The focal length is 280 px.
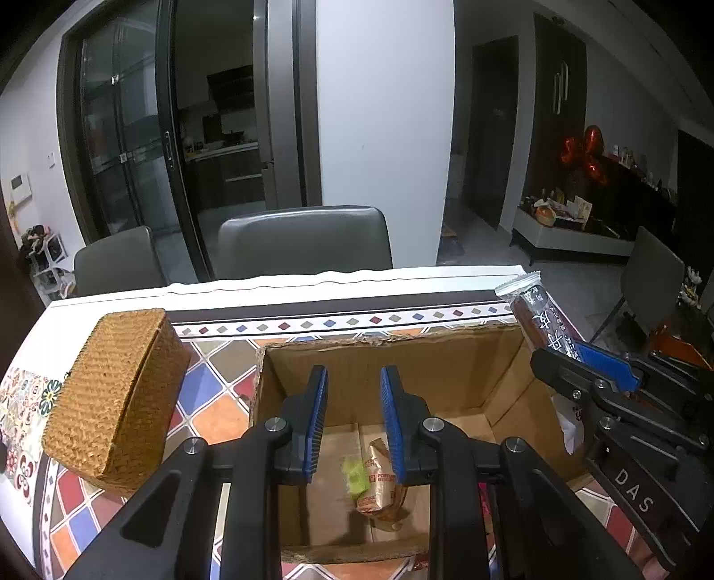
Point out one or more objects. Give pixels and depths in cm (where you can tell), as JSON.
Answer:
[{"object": "tan biscuit packet", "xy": [379, 486], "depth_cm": 19.5}, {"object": "open cardboard box", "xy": [446, 357], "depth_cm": 21.6}, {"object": "woven straw box", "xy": [116, 397]}, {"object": "small green snack", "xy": [355, 478], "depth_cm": 23.0}, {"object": "bar", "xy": [540, 312], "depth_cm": 12.5}]

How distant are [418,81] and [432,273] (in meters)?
0.925

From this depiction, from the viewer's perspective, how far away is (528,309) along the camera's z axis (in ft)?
0.424

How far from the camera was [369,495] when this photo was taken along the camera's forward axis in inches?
7.55

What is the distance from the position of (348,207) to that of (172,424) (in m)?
0.507

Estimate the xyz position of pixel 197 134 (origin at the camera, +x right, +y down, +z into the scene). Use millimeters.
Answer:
(-1975, -2128, 2558)

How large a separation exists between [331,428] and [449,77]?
1.310 metres

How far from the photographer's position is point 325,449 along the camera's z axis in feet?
0.859

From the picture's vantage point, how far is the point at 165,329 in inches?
12.10

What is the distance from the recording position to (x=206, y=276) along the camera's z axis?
57.49 inches

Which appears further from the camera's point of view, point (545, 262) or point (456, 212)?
point (456, 212)

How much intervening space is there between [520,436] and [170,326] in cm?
44.8

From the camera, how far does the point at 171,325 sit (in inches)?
12.78

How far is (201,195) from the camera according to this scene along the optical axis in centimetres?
276.3

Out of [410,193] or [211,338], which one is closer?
[211,338]

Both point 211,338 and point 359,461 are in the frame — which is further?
point 211,338

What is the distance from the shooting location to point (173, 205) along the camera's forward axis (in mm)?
1207

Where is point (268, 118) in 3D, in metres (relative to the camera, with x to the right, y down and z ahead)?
(-0.422, -0.920, 1.090)
